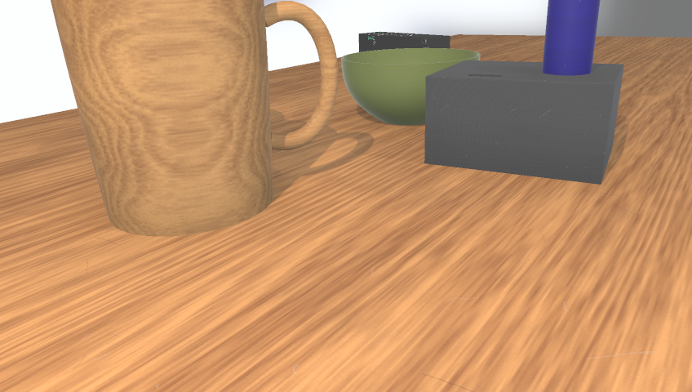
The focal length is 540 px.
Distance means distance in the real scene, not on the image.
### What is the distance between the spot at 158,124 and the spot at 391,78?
8 inches.

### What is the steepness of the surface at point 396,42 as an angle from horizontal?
90 deg.

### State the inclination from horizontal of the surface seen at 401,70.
89 deg.

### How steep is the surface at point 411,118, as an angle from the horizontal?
39 deg.

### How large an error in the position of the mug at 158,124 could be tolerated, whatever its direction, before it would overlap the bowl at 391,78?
4 inches.

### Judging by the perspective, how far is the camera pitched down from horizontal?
21 deg.

